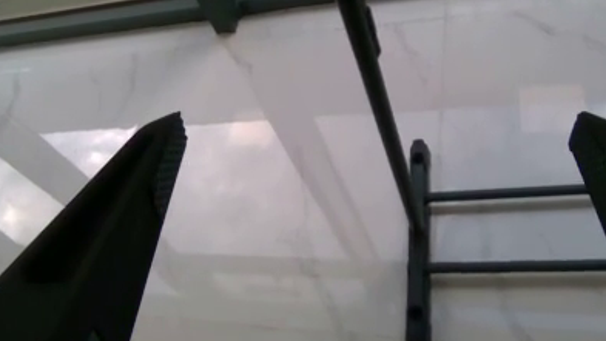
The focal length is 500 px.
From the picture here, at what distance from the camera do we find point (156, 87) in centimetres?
118.5

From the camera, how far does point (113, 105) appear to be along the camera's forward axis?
3.909ft

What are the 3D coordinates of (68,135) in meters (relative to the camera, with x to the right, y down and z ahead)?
(-0.528, -0.083, 1.177)

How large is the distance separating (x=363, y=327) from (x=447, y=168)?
11.92 inches

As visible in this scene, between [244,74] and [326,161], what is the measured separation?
1.062 ft

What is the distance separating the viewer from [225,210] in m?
0.932

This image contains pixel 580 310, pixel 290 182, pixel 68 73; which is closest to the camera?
pixel 580 310

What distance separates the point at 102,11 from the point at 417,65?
853 mm

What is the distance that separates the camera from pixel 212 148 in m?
1.024

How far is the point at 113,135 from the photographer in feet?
3.713

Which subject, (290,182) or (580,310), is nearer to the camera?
(580,310)

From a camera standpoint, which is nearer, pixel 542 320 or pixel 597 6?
pixel 542 320

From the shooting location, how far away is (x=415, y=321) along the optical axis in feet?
2.294

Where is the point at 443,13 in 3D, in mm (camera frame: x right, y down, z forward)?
(306, -342, 1060)

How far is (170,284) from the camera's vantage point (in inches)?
34.53

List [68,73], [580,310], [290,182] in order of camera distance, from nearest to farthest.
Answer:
[580,310] < [290,182] < [68,73]

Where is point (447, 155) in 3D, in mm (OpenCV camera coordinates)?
(255, -28, 869)

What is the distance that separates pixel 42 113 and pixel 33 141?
0.091 meters

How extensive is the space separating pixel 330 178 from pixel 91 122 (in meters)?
0.610

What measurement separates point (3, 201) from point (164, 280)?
1.538 ft

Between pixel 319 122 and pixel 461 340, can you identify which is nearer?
pixel 461 340

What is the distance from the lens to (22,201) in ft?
3.580

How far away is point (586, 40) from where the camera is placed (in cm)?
90.8
